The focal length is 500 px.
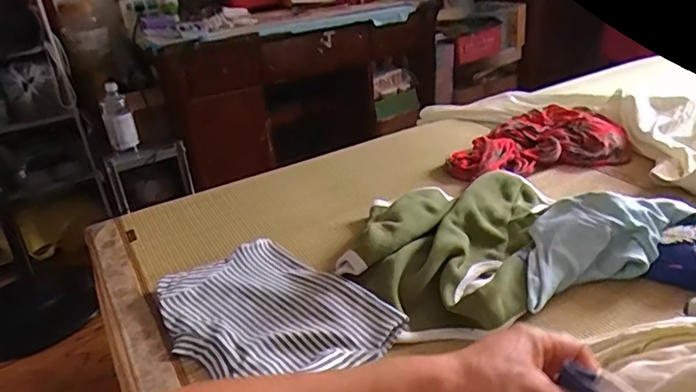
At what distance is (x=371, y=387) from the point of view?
0.317 metres

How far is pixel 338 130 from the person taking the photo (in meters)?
1.873

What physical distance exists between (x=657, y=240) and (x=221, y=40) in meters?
1.284

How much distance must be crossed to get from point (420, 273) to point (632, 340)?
10.00 inches

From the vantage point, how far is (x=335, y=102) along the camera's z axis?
1.816m

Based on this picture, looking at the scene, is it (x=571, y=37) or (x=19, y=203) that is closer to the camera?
(x=19, y=203)

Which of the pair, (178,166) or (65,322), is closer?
(65,322)

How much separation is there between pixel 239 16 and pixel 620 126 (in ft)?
3.921

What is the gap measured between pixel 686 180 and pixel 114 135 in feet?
4.564

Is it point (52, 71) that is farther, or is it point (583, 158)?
point (52, 71)

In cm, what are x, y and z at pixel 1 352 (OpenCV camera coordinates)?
(-92.5, 41.8, 134.6)

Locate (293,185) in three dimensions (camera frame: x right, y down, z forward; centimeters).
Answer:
(-10.5, -2.1, 97.9)

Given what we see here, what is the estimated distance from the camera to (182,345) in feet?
2.037

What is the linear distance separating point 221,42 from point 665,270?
131.1 centimetres

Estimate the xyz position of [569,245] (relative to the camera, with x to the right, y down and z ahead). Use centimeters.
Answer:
(29.0, 6.5, 66.1)

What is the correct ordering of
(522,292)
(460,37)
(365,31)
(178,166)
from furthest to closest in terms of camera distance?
(460,37) > (365,31) > (178,166) > (522,292)

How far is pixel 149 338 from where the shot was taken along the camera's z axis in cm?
64.5

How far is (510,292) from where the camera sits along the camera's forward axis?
2.023 ft

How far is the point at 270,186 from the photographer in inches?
38.05

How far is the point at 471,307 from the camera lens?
0.609 m

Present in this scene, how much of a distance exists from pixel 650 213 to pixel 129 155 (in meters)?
1.310

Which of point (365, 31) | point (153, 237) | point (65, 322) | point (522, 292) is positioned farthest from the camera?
point (365, 31)

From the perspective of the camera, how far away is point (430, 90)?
6.533ft
